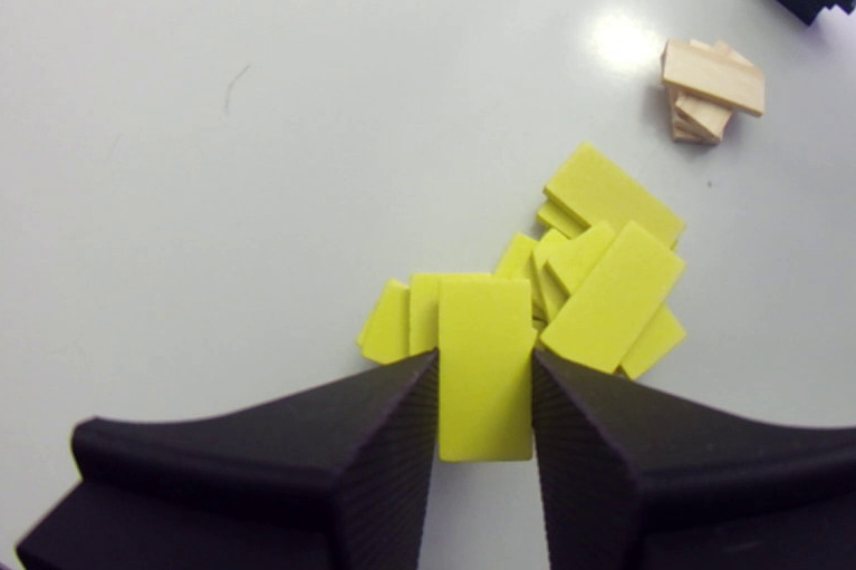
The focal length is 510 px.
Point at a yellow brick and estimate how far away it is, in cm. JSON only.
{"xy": [487, 331], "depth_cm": 13.4}
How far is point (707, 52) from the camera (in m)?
0.164
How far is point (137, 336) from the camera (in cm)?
15.4
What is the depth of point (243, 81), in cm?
17.9
